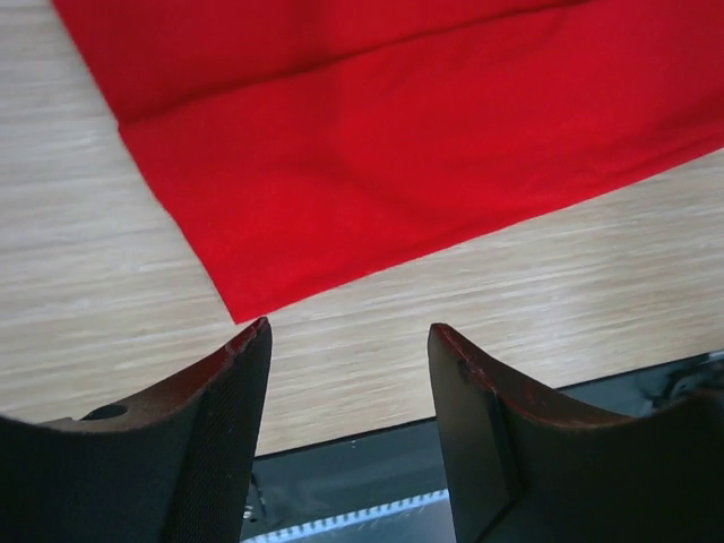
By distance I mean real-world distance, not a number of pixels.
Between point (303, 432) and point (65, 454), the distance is 331 mm.
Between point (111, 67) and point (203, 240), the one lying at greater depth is point (203, 240).
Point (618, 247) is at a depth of 332 mm.
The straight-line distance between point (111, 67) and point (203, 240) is 92 mm.
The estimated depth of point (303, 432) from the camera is 357 mm.
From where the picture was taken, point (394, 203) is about 260 mm away.
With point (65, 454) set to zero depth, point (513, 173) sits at 225 mm.
